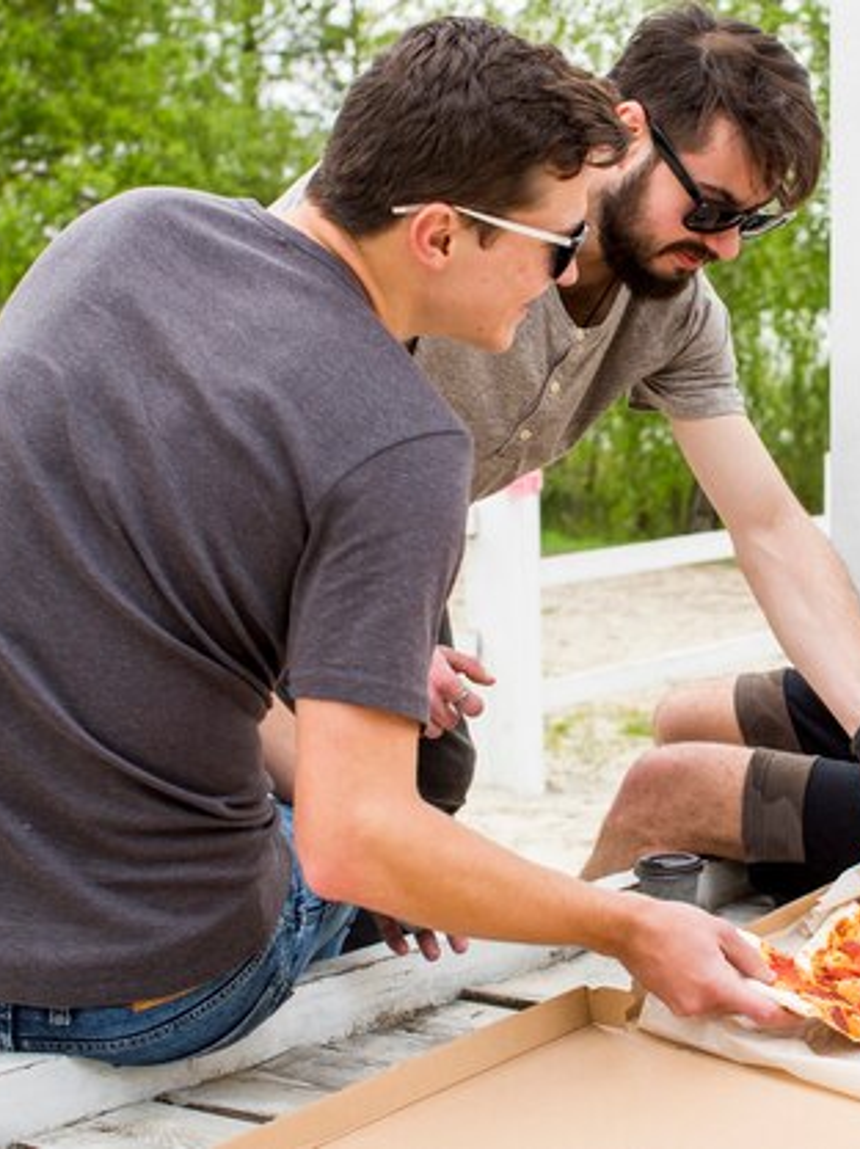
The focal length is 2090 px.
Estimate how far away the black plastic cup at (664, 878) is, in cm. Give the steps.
Opposite edges: (632, 870), (704, 870)
Real size ≈ 10.9 cm
Apparent size = 704 - 632 = 72 px
Distance = focal length · real size / apparent size = 2090 · 10.9 / 72 = 316.4 cm
